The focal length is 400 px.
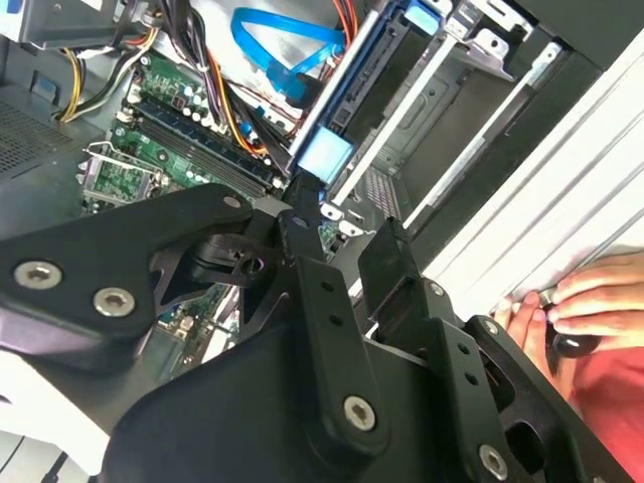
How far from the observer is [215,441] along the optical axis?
0.192ft

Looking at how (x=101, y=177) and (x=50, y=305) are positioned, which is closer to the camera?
(x=50, y=305)

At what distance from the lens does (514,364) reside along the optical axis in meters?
0.108

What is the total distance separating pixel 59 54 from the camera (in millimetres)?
351

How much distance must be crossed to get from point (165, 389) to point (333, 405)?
0.027 meters

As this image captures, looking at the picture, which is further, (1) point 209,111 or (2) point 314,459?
(1) point 209,111

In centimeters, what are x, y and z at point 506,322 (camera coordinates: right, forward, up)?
(20.9, 44.5, -9.4)

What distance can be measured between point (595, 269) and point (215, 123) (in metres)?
0.396

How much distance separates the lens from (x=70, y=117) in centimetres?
35.5

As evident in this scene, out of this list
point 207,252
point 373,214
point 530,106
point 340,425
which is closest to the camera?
point 340,425

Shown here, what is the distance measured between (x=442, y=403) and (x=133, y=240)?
7.2cm

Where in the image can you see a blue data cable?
[286,24]

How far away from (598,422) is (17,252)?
75.5 cm

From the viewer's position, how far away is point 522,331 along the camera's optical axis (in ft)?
1.413

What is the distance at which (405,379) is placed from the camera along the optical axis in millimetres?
87

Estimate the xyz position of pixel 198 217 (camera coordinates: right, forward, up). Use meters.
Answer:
(-0.030, 0.099, 0.005)

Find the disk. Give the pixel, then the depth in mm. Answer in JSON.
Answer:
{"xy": [322, 151], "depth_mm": 225}

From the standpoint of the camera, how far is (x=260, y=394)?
69mm

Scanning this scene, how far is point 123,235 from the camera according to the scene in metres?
0.082
